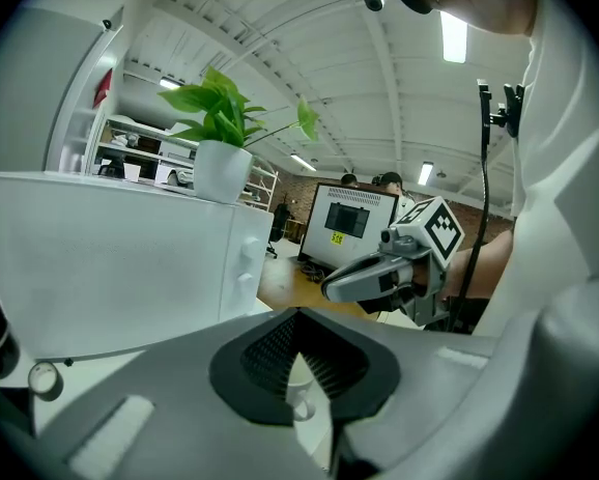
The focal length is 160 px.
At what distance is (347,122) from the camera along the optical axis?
100.25 inches

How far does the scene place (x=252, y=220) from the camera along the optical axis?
277 millimetres

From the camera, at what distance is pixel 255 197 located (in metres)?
3.706

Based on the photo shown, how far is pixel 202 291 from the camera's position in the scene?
233 mm

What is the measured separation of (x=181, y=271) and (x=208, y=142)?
0.624ft

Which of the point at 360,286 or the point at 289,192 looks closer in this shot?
the point at 360,286

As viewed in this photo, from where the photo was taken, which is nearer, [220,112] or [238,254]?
[220,112]

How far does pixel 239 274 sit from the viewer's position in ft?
0.950

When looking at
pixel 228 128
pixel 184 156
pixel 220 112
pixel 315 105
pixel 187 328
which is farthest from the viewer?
pixel 184 156

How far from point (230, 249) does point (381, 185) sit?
1.482 meters

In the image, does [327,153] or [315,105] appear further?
[327,153]

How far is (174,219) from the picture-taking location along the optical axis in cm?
16.9

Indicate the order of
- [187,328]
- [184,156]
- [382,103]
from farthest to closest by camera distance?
[184,156]
[382,103]
[187,328]

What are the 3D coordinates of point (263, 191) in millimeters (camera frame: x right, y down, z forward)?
(-1009, -1385, 4244)

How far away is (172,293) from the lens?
0.190 m

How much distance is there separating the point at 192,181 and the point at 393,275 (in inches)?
70.51

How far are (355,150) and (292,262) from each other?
3.844 meters

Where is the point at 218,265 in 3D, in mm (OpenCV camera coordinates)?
(-138, 45, 245)

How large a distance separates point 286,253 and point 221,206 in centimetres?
323.7

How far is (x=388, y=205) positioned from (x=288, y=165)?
14.681 ft

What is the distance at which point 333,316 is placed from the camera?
100mm

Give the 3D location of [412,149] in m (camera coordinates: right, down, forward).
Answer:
(2.399, -1.863, 2.607)

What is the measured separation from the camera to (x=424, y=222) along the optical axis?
0.492 ft
